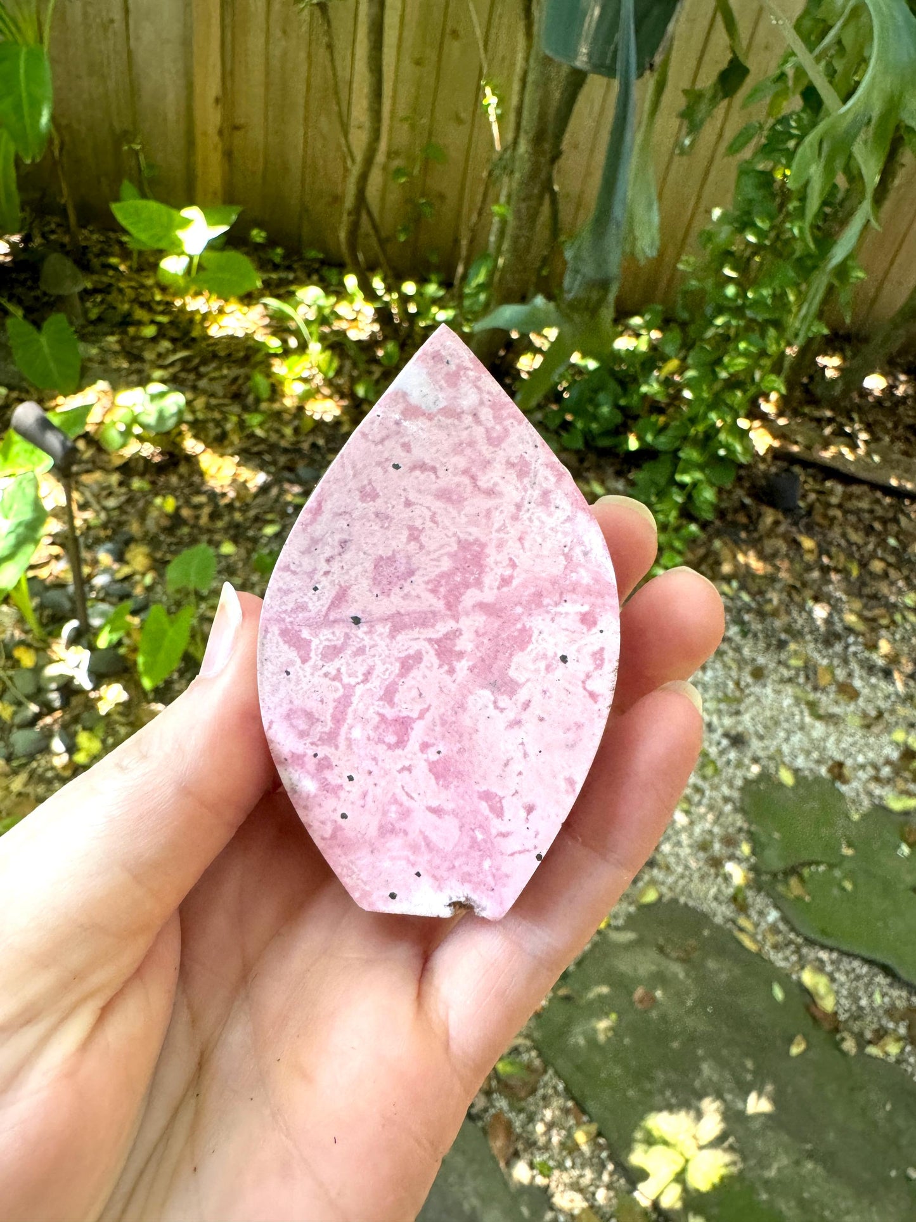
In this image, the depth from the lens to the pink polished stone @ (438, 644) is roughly 16 cm.
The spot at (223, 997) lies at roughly 16 cm from the camera.
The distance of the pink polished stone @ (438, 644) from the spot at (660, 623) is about 4 cm.
